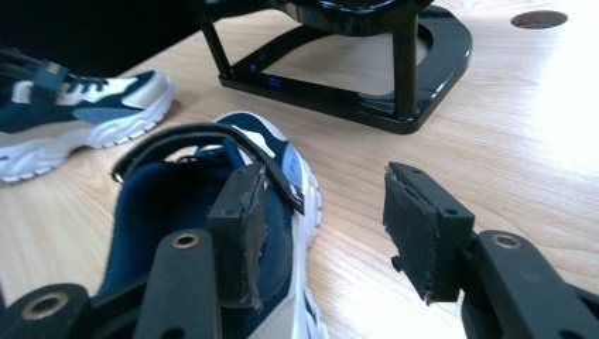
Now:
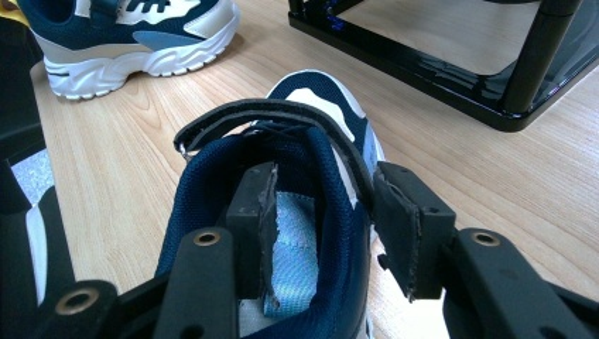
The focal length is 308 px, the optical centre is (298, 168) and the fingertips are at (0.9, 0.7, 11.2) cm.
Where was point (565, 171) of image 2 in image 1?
[453, 154]
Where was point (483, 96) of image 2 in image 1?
[383, 111]
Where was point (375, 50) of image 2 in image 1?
[295, 92]
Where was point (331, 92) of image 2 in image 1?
[254, 125]
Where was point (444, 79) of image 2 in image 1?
[351, 103]
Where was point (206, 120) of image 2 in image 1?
[138, 151]
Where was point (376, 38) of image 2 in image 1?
[295, 83]
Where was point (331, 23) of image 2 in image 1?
[257, 78]
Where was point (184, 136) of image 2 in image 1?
[118, 167]
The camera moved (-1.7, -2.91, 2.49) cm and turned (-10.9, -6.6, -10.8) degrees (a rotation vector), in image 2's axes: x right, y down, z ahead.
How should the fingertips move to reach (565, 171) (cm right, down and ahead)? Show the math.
Match in image 1: (453, 154)
Lens distortion: small
With the camera's turn undone = (453, 154) rotated by (10.9, 6.6, 10.8) degrees = (509, 127)
Disparity in x = 509 - 565 = -56 px
Pixels from centre = 509 - 298 = 211 px
Depth = (focal length * move right - pixels from centre * move ahead) / disparity = (308 * (-1.7) - 211 * 2.49) / (-56) = (-523.6 - 525.39) / (-56) = -1048.99 / (-56) = 18.7 cm
Right of the camera ≈ 16.4 cm
Down from the camera ≈ 0.2 cm
Offset = (right, down, depth) - fingertips = (16.4, 0.2, 18.7) - (0.9, 0.7, 11.2) = (15.5, -0.5, 7.5) cm
Is that point where the fingertips would close? no
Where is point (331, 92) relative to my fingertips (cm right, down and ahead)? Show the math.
Match in image 1: (254, 125)
Lens distortion: small
With the camera's turn undone = (254, 125) rotated by (10.9, 6.6, 10.8) degrees = (303, 59)
Disparity in y = 59 - 92 = -33 px
Pixels from centre = 59 - 168 = -109 px
Depth = (focal length * move down - pixels from centre * move ahead) / disparity = (308 * (-2.91) - (-109) * 2.49) / (-33) = (-896.28 - (-271.41)) / (-33) = -624.87 / (-33) = 18.9 cm
Right of the camera = (x - centre x) * depth / focal length = (331 - 298) * 18.9 / 308 = 2.0 cm
Down from the camera = (y - centre y) * depth / focal length = (92 - 168) * 18.9 / 308 = -4.7 cm
Offset = (right, down, depth) - fingertips = (2.0, -4.7, 18.9) - (0.9, 0.7, 11.2) = (1.1, -5.4, 7.7) cm
Is that point where the fingertips would close? no
